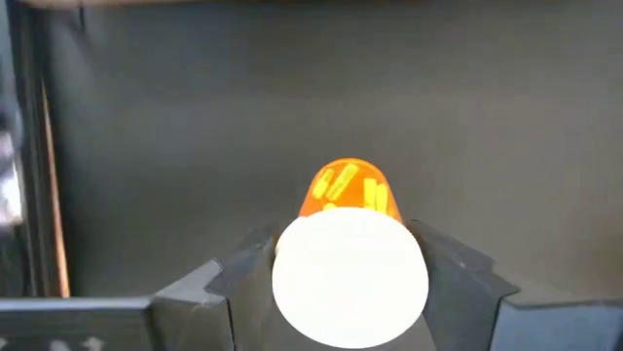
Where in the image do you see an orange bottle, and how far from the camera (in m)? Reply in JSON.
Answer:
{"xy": [348, 190], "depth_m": 0.126}

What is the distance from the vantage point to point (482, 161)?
211mm

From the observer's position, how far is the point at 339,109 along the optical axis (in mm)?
214

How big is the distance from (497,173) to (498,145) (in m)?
0.018

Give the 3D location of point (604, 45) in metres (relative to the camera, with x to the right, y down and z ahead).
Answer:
(0.185, -0.084, 0.199)

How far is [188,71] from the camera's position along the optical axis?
0.221m

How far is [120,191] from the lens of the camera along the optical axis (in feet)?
0.740

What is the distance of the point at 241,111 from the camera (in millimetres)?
218

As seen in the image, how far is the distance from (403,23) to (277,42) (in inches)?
3.36

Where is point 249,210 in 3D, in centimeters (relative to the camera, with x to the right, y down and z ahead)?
(-4.5, 2.3, 22.2)

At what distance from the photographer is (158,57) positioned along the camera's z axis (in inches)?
8.67

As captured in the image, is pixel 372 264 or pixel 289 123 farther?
pixel 289 123

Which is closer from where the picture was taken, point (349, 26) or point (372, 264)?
point (372, 264)

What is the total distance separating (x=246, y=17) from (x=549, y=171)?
0.746 feet

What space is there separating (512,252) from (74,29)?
344 millimetres

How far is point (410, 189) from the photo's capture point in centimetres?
21.5

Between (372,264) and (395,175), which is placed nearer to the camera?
(372,264)

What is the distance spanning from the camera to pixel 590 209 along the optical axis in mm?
207
